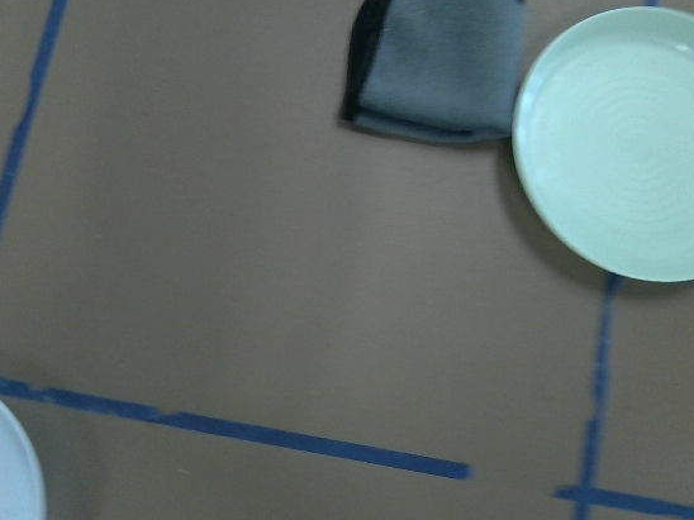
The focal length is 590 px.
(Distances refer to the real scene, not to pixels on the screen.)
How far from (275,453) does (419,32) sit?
0.929 feet

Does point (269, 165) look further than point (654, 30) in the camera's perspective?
No

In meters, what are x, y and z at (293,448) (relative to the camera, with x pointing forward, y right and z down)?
(0.356, -0.033, 0.115)

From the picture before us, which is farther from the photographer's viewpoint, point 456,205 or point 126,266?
point 456,205

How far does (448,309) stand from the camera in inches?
14.83

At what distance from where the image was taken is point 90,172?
37.0cm

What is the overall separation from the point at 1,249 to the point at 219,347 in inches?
5.90

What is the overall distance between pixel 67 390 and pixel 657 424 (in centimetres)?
36.7

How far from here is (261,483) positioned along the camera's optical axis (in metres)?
0.351

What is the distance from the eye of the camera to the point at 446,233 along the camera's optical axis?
38.4cm

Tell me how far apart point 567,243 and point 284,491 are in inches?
9.17

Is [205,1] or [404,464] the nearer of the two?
[404,464]

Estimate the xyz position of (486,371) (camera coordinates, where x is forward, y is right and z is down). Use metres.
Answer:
(0.373, 0.088, 0.070)

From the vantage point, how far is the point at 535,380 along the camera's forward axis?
1.229 feet

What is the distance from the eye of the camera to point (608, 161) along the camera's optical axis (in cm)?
39.7

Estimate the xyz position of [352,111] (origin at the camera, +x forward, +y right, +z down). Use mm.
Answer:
(384, 4, -97)

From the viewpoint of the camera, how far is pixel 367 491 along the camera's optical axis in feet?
1.167

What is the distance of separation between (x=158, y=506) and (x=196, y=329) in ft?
0.348

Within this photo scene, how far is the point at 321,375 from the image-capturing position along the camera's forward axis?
0.364 m

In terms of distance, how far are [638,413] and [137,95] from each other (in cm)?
38.3

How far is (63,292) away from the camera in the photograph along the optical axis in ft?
1.174
